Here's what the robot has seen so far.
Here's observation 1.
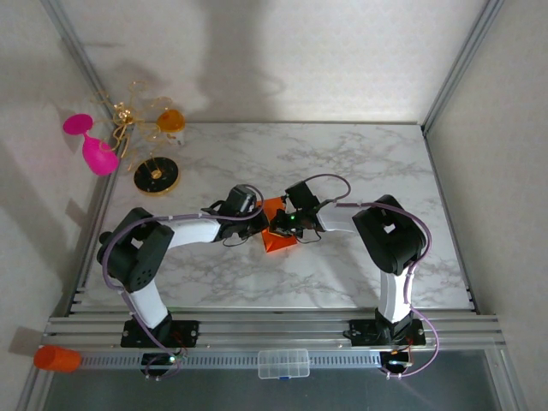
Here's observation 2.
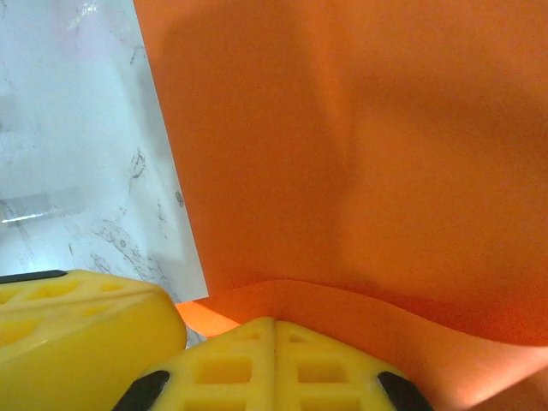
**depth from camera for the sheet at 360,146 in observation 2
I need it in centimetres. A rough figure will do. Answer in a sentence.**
The picture puts the sheet at 360,146 in observation 2 at a depth of 6 centimetres.

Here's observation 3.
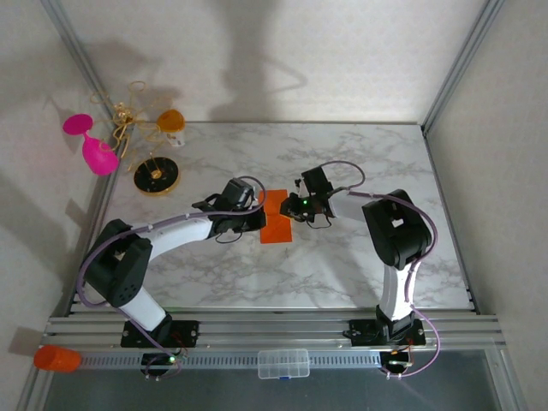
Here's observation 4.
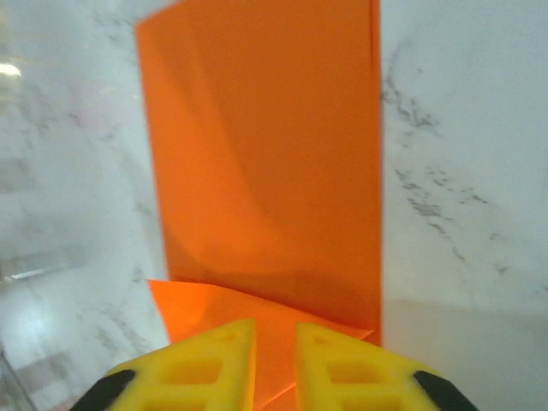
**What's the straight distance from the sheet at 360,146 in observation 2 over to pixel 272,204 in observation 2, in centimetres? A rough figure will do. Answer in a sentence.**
A straight line from the sheet at 360,146 in observation 2 to pixel 272,204 in observation 2 would be 3 centimetres long.

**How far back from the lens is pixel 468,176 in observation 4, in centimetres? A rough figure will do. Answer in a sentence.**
From the lens, pixel 468,176 in observation 4 is about 7 centimetres away.

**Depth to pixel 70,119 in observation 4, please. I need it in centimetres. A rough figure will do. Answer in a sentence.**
The distance from the camera to pixel 70,119 in observation 4 is 20 centimetres.

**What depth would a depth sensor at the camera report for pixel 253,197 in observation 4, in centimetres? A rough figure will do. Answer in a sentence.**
The camera sees pixel 253,197 in observation 4 at a depth of 11 centimetres.

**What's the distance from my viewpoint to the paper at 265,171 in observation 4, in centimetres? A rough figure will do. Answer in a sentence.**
The picture puts the paper at 265,171 in observation 4 at a depth of 10 centimetres.

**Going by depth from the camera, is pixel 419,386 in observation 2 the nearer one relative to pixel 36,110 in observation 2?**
Yes

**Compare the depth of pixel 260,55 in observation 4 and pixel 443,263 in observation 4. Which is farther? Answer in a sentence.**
Looking at pixel 260,55 in observation 4 and pixel 443,263 in observation 4, the one further back is pixel 260,55 in observation 4.

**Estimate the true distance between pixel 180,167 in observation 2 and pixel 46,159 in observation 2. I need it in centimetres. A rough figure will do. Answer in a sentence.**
A straight line from pixel 180,167 in observation 2 to pixel 46,159 in observation 2 would be 14 centimetres long.

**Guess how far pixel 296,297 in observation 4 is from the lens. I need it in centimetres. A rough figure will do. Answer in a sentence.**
The estimated depth of pixel 296,297 in observation 4 from the camera is 10 centimetres.

